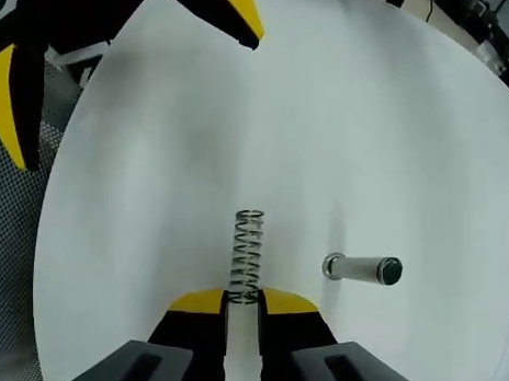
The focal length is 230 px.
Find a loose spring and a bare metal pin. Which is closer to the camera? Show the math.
Loose spring: at (248, 246), depth ≈ 12.2 cm
Bare metal pin: at (363, 269), depth ≈ 8.5 cm
Comparison: 8.5 < 12.2
Answer: bare metal pin
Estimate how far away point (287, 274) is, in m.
0.12
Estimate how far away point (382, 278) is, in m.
0.07
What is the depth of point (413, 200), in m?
0.14
